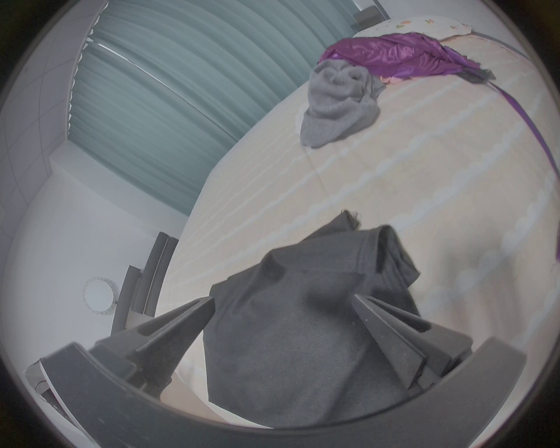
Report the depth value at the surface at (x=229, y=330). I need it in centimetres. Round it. Somewhere near 18 cm.
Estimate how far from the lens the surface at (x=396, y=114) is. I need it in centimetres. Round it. Maybe 18 cm.
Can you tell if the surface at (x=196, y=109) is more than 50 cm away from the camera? yep
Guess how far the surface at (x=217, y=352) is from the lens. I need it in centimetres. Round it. I'd estimate 18 cm.
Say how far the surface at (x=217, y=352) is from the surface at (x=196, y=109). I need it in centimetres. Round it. It's about 175 cm.
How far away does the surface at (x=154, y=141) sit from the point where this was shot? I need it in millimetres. Around 1287 mm.
